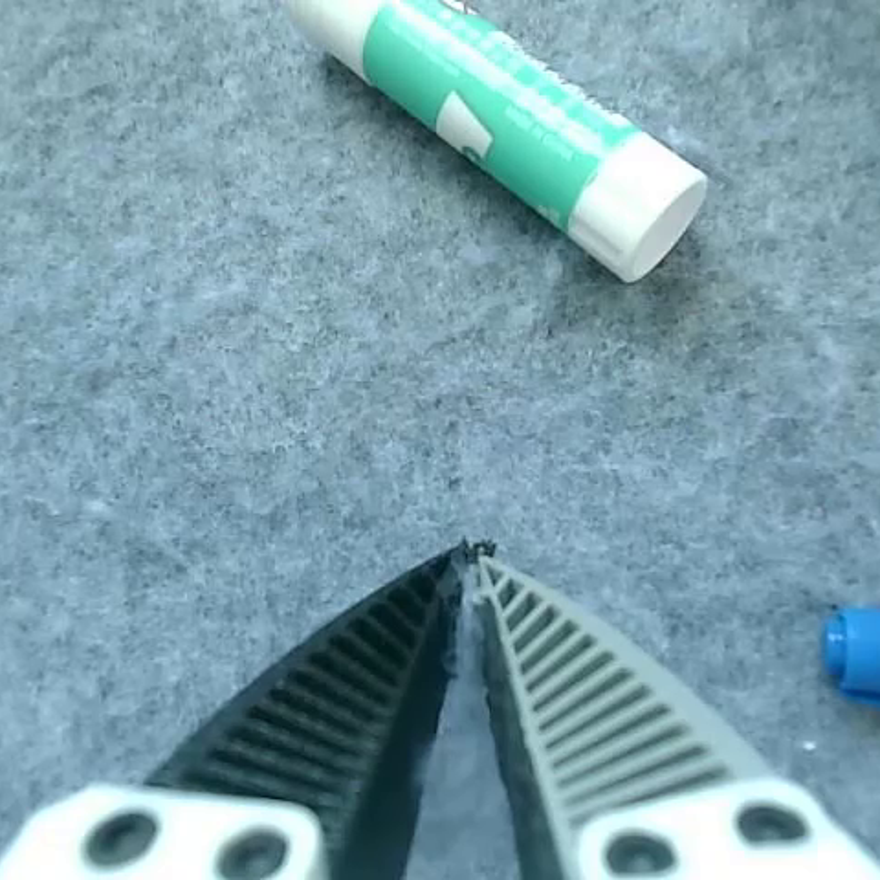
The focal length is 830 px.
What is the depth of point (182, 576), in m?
0.153
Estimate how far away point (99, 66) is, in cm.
17.0
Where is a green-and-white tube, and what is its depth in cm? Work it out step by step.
Location: (607, 184)
Edges: (460, 149), (531, 58)
Size in pixels = √((531 - 460)² + (149 - 58)²) = 115 px
Actual size ≈ 1.8 cm
Depth = focal length × actual size / size in pixels = 830 × 1.8 / 115 = 13.0 cm
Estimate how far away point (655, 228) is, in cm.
12.7
